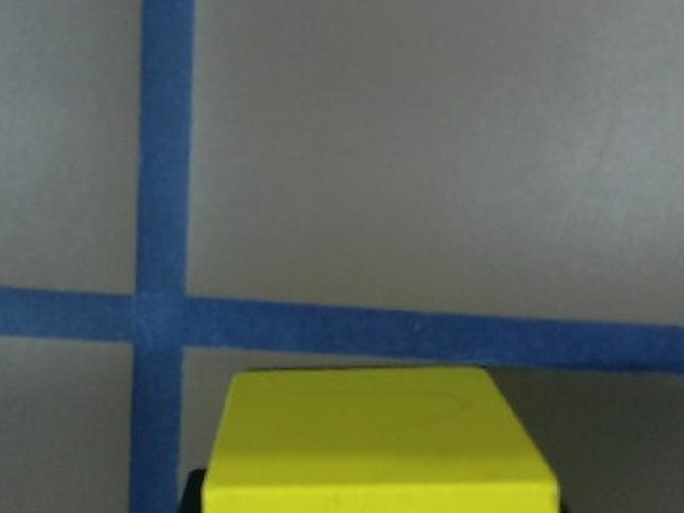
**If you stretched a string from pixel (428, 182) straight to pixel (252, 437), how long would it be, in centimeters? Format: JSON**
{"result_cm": 6.1}

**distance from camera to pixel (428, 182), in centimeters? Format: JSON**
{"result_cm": 15.9}

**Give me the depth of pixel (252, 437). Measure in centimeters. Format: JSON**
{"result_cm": 12.9}

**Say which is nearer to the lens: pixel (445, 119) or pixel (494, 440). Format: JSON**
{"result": "pixel (494, 440)"}

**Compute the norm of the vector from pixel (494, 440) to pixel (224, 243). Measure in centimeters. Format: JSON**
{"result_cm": 6.4}

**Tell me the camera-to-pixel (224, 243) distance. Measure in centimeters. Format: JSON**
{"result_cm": 16.0}

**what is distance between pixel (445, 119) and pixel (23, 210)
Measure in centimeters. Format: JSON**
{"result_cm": 8.5}

